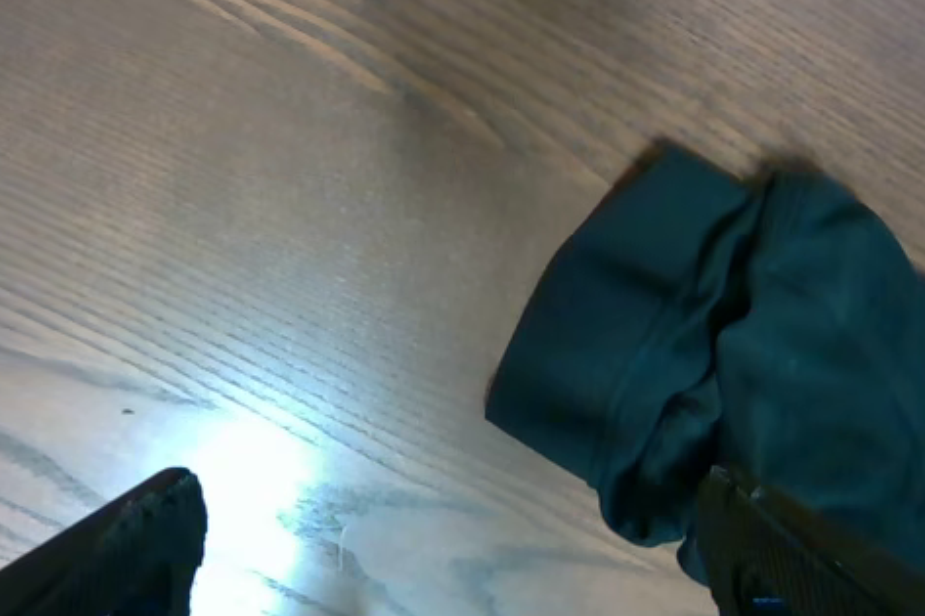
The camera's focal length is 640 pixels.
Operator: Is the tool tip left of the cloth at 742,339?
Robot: yes
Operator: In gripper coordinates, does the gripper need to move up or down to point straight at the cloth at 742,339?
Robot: down
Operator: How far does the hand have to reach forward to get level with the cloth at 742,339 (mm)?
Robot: 209 mm
